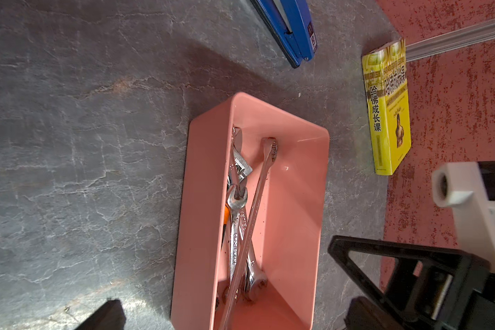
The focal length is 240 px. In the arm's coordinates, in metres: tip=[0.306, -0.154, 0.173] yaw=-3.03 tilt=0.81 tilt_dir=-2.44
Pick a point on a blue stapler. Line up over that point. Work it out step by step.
Blue stapler: pixel (280, 16)
Going straight down, the gripper lands at: (121, 227)
Gap right in the image: about 0.209 m
Gap up in the image: about 0.245 m
Image right, in the arm's axes = (cos(yaw), sin(yaw)) = (cos(-3.03), sin(-3.03)) = (-0.994, -0.111)
Image up, in the arm's axes = (-sin(yaw), cos(yaw)) = (0.111, -0.994)
Move = gap right * image right + gap up * image up = 0.209 * (-0.994, -0.111) + 0.245 * (0.111, -0.994) = (-0.181, -0.267) m
Goal = tip + move = (0.306, -0.154) + (-0.181, -0.267) = (0.125, -0.421) m
Distance to move = sqrt((-0.181)^2 + (-0.267)^2) = 0.323 m
Lined up before the move (within 0.02 m)? 0.323 >= 0.02, so no
